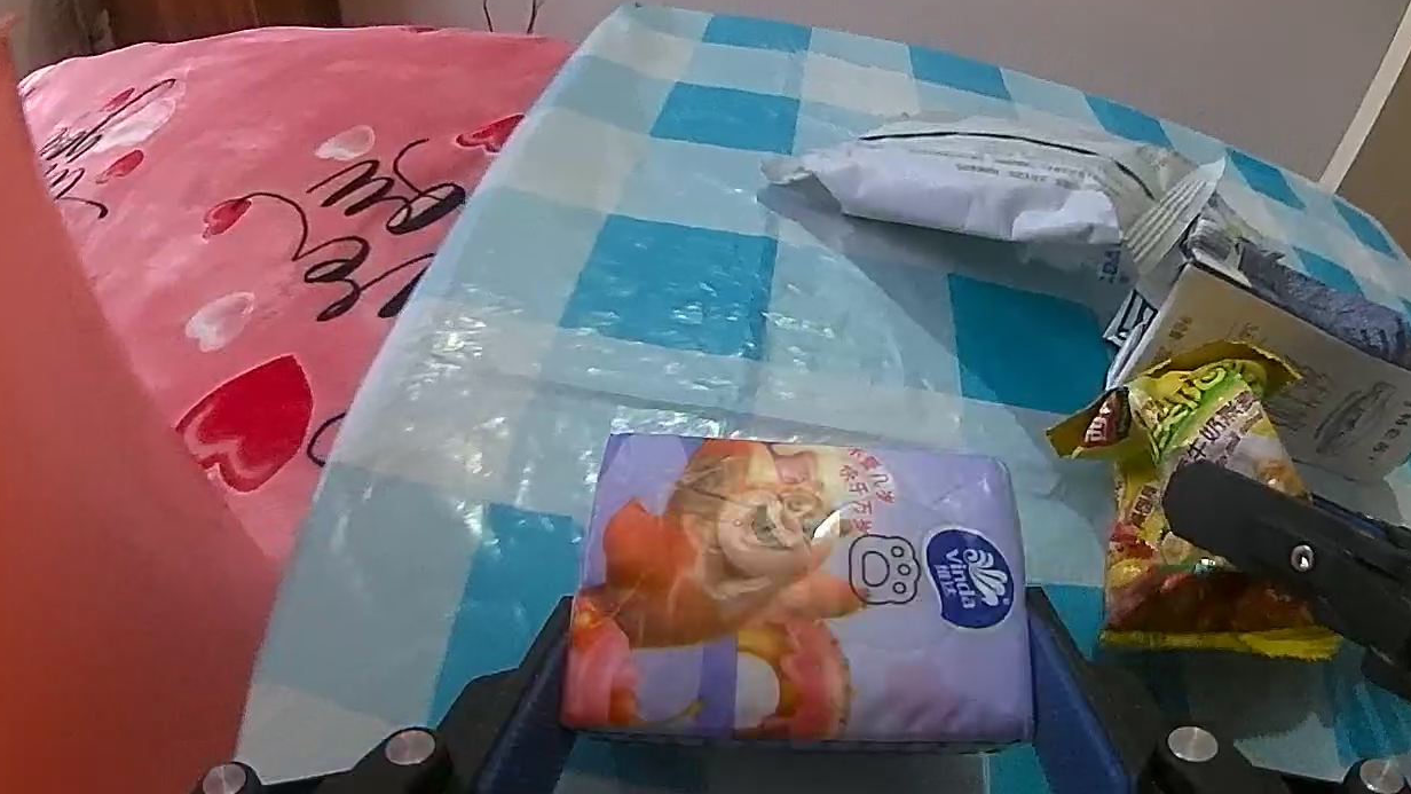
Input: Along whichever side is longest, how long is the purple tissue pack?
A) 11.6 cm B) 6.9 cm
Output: B)
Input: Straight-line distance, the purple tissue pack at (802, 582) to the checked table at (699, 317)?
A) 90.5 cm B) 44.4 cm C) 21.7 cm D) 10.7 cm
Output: D)
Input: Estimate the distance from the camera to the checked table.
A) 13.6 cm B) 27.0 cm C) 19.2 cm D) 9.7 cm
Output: C)
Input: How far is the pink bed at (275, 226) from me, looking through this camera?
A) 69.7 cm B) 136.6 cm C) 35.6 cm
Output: C)
